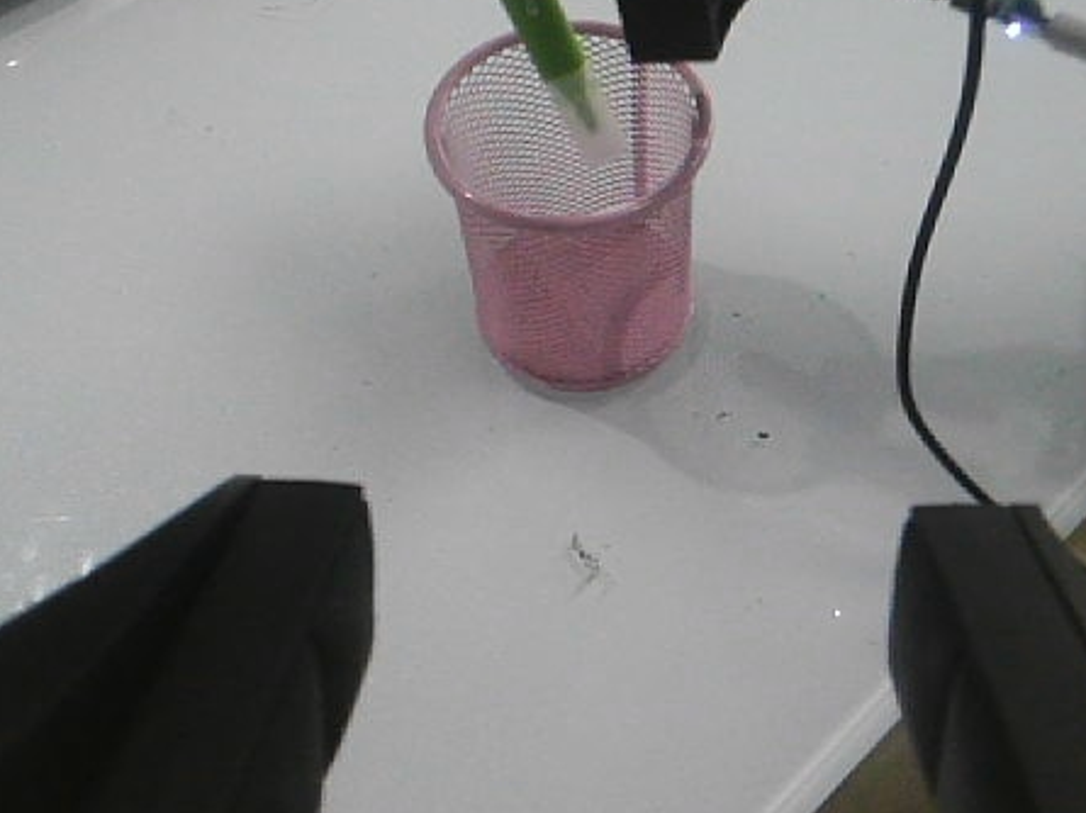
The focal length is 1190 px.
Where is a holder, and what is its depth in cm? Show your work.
Pixel: (566, 232)
Edge pixels: (456, 206), (692, 206)
Apparent size = 692 − 456 = 236 px
Physical size ≈ 7.4 cm
Distance = focal length × physical size ÷ apparent size = 1190 × 7.4 ÷ 236 = 37.3 cm
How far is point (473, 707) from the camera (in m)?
0.363
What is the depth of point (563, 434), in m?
0.417
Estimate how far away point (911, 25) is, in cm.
53.7
